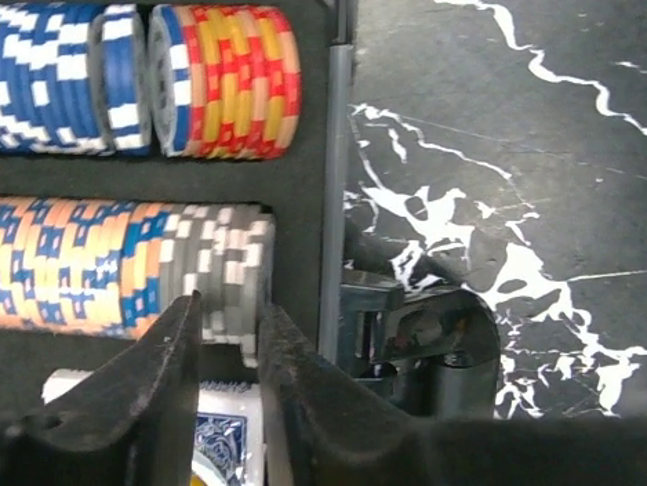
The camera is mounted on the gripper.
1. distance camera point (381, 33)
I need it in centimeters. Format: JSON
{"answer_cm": 20.0}
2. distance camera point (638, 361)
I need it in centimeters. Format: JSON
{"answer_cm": 22.4}
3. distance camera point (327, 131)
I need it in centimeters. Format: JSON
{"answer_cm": 15.5}
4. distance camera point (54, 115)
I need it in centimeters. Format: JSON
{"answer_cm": 14.2}
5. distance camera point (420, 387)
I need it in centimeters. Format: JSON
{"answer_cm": 21.0}
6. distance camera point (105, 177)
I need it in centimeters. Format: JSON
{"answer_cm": 15.8}
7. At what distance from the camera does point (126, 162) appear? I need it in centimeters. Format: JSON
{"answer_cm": 15.8}
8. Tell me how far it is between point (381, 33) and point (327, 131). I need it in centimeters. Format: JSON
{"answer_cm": 6.3}
